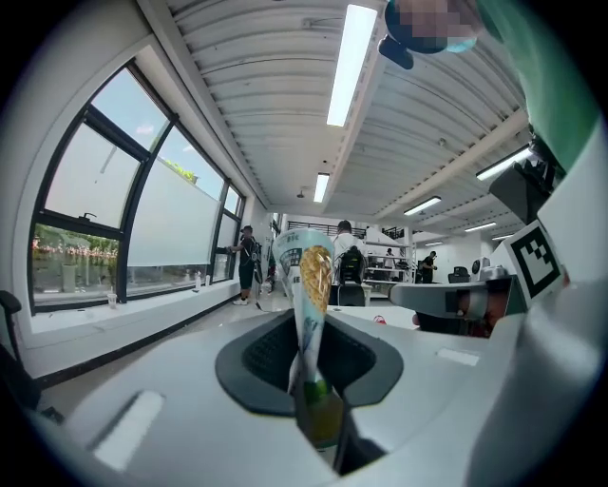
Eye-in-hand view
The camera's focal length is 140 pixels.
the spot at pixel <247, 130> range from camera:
178 centimeters
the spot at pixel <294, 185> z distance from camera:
341 centimeters
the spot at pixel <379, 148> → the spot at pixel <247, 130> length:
205 centimeters
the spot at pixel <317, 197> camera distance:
315 centimeters
